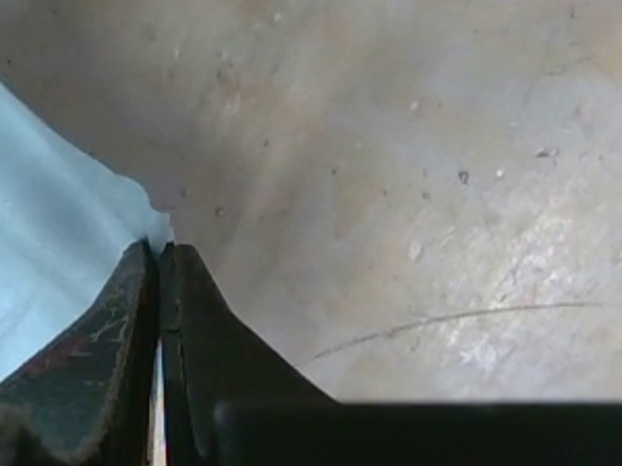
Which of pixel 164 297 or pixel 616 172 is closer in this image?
pixel 164 297

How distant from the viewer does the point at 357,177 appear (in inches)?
7.20

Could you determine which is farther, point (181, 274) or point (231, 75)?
point (231, 75)

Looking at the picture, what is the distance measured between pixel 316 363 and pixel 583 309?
59 millimetres

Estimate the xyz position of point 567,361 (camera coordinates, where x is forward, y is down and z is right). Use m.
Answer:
(0.188, 0.027, 0.054)

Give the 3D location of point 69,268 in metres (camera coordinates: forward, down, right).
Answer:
(0.166, 0.007, -0.050)

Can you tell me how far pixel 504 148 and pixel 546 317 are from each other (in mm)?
38

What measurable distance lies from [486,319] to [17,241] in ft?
0.340

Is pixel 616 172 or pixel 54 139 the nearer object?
pixel 54 139

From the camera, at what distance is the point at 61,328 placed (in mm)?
187

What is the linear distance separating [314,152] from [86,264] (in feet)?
0.183

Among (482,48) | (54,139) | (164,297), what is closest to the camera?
(164,297)

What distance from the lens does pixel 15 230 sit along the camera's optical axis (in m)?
0.167

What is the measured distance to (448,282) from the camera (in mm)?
186

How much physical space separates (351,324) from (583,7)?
0.084 metres

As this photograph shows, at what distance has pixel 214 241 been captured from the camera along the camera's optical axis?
18.7 centimetres

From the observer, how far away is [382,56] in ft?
0.583

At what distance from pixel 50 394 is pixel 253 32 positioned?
0.116 m

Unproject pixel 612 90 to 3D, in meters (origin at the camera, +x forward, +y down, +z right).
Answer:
(0.177, -0.030, 0.062)

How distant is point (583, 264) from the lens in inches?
7.26

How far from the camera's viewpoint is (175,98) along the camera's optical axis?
0.181 m

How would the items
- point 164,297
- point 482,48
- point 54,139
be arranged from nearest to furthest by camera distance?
1. point 164,297
2. point 54,139
3. point 482,48

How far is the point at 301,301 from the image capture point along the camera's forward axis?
0.189 m
